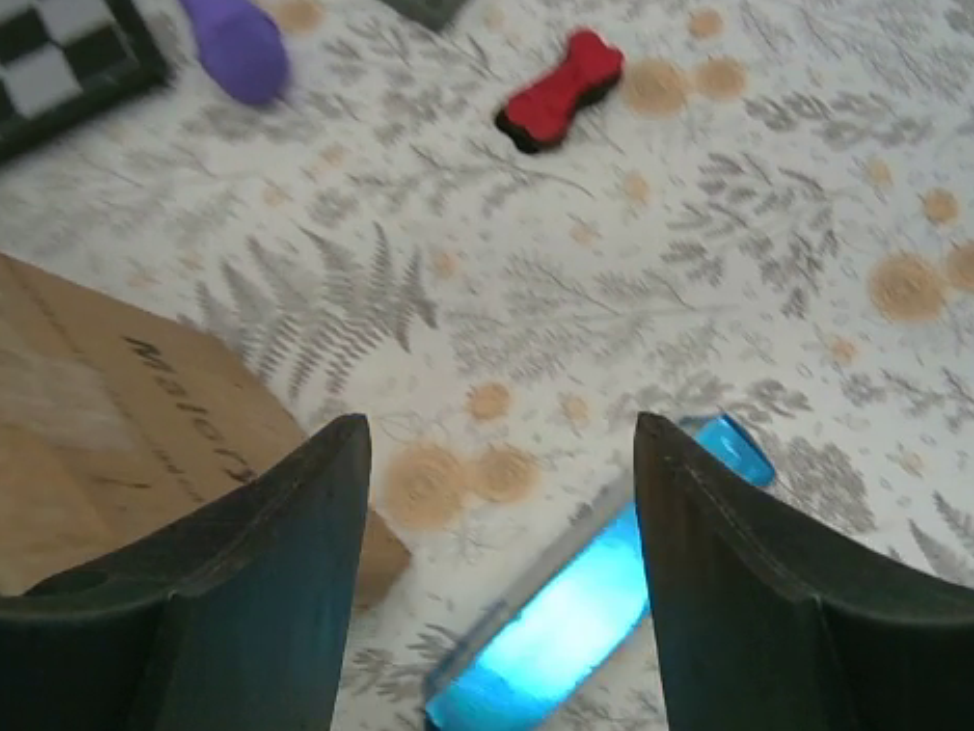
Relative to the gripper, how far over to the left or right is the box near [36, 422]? Left 11.3 centimeters.
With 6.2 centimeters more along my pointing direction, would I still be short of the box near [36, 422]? No.
